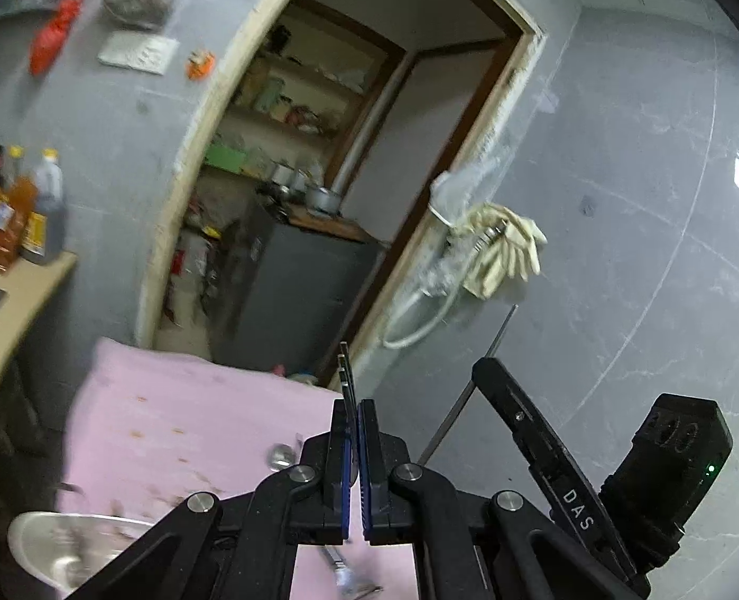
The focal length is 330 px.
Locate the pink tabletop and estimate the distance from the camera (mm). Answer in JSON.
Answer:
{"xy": [157, 423], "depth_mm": 361}

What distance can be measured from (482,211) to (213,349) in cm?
140.2

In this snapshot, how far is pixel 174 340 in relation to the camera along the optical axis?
1521 millimetres

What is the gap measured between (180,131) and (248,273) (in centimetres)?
75.8

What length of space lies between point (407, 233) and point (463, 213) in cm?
20.9

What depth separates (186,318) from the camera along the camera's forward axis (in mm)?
1630

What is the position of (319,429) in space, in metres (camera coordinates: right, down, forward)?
(-0.087, 0.226, 0.537)

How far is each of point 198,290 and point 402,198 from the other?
3.798ft

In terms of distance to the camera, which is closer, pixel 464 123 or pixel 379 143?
pixel 464 123

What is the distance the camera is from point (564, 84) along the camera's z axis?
29.80 inches

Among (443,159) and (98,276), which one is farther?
(443,159)

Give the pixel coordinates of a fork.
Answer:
(347, 380)

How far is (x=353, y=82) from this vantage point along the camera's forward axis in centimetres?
170.6

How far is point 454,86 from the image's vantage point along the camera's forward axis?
1260 mm

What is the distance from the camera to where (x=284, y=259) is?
1.195 m

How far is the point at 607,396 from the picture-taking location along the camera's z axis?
0.557 m

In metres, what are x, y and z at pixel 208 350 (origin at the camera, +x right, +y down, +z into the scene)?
(-0.875, 0.267, 1.609)

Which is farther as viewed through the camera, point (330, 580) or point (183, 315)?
point (183, 315)

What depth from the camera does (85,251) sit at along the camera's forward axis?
1.835 ft
